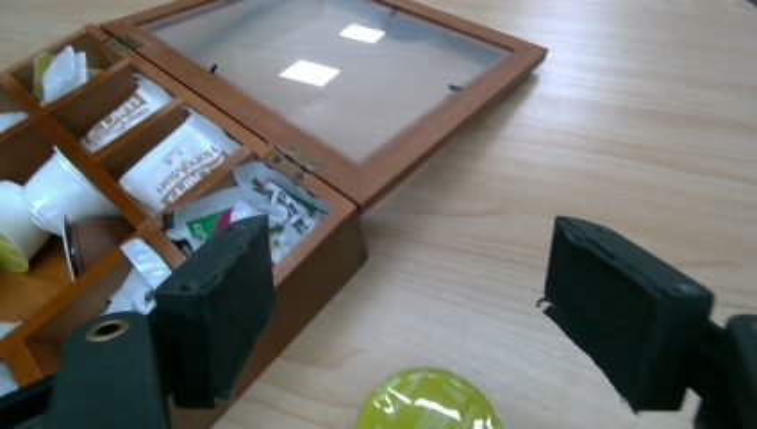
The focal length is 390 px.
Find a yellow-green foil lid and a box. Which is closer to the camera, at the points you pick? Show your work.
Yellow-green foil lid: at (427, 397), depth ≈ 13.8 cm
Box: at (343, 124), depth ≈ 26.7 cm
Depths: 13.8 < 26.7
Closer to the camera: yellow-green foil lid
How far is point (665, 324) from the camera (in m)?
0.063
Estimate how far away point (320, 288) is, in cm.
18.4
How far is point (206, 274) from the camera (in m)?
0.070
